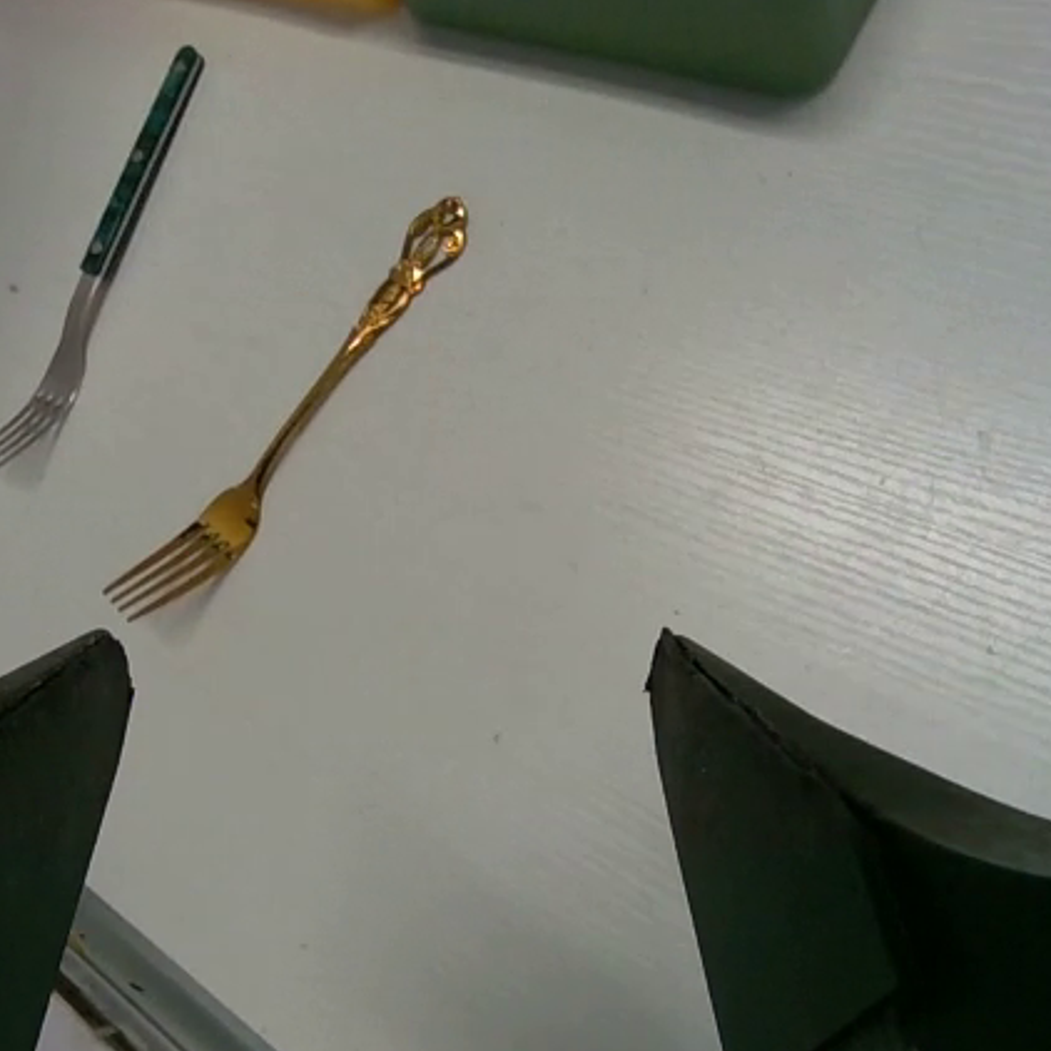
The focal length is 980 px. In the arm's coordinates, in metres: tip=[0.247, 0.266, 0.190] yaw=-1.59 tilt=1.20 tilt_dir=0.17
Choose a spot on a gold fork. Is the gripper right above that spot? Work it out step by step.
Gold fork: at (297, 412)
Spot straight below the gripper: (662, 738)
Error right in the image ≈ -0.134 m
Error up in the image ≈ 0.129 m
Image right, in the arm's axes = (cos(yaw), sin(yaw)) = (cos(-1.59), sin(-1.59)) = (-0.019, -1.000)
Image up, in the arm's axes = (-sin(yaw), cos(yaw)) = (1.000, -0.019)
Move = error right × image right + error up × image up = -0.134 × (-0.019, -1.000) + 0.129 × (1.000, -0.019) = (0.132, 0.132) m
Target = tip + move = (0.247, 0.266) + (0.132, 0.132) = (0.379, 0.398) m
Length of the move = √(0.132² + 0.132²) = 0.187 m
Lined up (within 0.02 m)? 0.187 ≥ 0.02, so no
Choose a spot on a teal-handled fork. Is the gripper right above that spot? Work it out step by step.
Teal-handled fork: at (90, 262)
Spot straight below the gripper: (662, 738)
Error right in the image ≈ -0.242 m
Error up in the image ≈ 0.218 m
Image right, in the arm's axes = (cos(yaw), sin(yaw)) = (cos(-1.59), sin(-1.59)) = (-0.019, -1.000)
Image up, in the arm's axes = (-sin(yaw), cos(yaw)) = (1.000, -0.019)
Move = error right × image right + error up × image up = -0.242 × (-0.019, -1.000) + 0.218 × (1.000, -0.019) = (0.223, 0.238) m
Target = tip + move = (0.247, 0.266) + (0.223, 0.238) = (0.470, 0.504) m
Length of the move = √(0.223² + 0.238²) = 0.326 m
Lined up (within 0.02 m)? 0.326 ≥ 0.02, so no
